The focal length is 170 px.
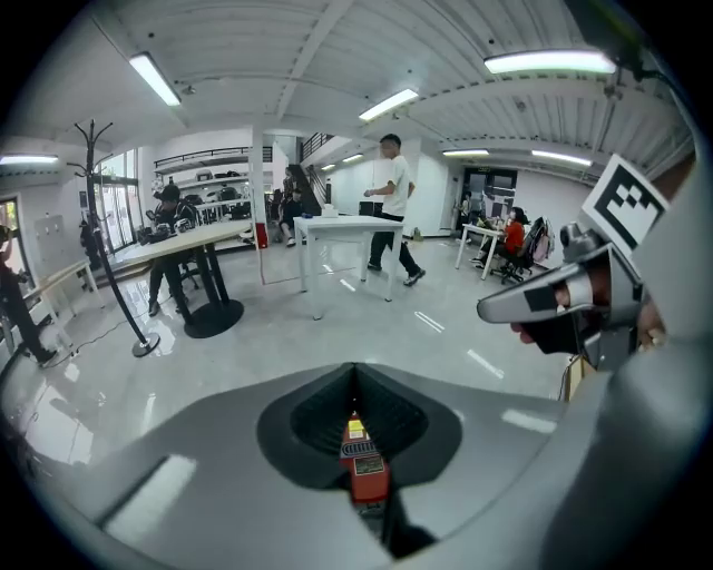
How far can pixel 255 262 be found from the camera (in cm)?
231.8

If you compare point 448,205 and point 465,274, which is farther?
point 448,205

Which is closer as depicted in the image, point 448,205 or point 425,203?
point 425,203

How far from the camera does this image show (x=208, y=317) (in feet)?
3.73

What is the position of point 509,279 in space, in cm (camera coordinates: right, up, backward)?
(253.0, 11.5, -219.1)

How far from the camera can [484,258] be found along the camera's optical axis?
235.8 cm

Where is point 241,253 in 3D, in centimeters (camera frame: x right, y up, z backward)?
(-205.7, 61.4, -270.3)

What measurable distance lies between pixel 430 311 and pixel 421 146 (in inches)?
156.26

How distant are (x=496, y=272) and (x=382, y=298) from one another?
2195 millimetres

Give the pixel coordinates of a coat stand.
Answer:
[98, 234]

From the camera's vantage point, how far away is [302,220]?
112.6 centimetres

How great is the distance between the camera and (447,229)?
4.88m

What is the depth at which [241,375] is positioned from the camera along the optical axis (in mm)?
775

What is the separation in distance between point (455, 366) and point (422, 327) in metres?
0.38

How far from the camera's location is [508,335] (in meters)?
1.10

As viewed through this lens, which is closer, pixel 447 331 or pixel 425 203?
pixel 447 331

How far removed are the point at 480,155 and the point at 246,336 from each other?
5.90 meters

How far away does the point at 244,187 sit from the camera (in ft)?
8.62

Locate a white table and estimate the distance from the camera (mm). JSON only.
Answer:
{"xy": [350, 228], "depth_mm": 1034}
